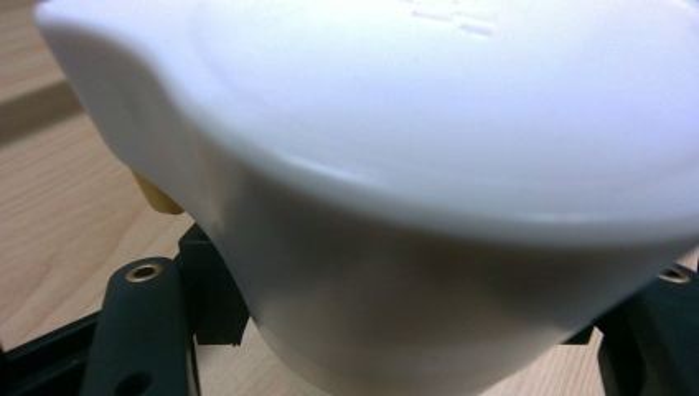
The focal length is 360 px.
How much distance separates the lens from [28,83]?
0.662 feet

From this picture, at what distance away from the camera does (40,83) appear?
203 mm

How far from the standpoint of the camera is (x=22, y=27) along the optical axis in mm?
239
